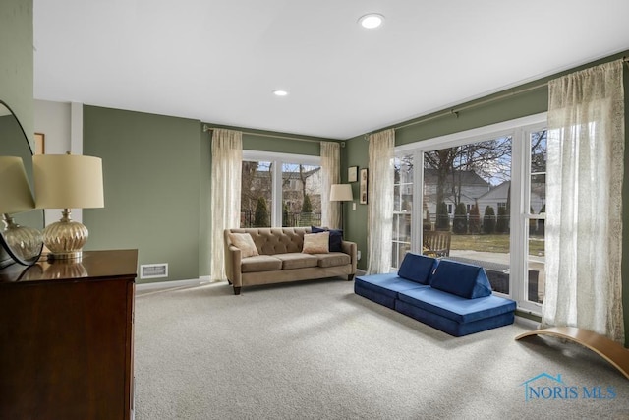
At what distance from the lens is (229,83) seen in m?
3.55

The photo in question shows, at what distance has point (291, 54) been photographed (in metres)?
2.88

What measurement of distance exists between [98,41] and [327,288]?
3.88 metres

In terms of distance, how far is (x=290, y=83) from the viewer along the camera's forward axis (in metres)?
3.54

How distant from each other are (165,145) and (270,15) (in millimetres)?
3213

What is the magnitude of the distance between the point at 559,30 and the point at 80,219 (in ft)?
17.8

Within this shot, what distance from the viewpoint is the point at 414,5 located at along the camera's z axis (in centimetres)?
215

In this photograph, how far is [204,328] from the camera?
3.29 meters

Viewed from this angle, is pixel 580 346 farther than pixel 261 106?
No

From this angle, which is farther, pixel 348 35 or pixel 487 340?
pixel 487 340

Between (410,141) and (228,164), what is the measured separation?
2.90 meters

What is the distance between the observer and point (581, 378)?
7.80 feet

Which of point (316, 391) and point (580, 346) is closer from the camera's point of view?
point (316, 391)

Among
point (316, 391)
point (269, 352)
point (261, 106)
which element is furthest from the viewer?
point (261, 106)

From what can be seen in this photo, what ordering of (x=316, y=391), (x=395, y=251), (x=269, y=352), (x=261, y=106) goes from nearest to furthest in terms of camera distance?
(x=316, y=391), (x=269, y=352), (x=261, y=106), (x=395, y=251)

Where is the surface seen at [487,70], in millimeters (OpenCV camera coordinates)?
(1659, -1335, 3158)

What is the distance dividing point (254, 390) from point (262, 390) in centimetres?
6

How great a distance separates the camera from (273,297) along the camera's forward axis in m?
4.40

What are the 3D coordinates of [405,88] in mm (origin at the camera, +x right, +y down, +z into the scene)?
(1012, -1356, 3674)

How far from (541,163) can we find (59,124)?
18.9ft

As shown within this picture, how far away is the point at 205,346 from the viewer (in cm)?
286

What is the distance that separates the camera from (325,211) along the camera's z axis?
6.39 meters

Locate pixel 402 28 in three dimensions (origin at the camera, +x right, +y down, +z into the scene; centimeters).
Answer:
(65, -134, 243)
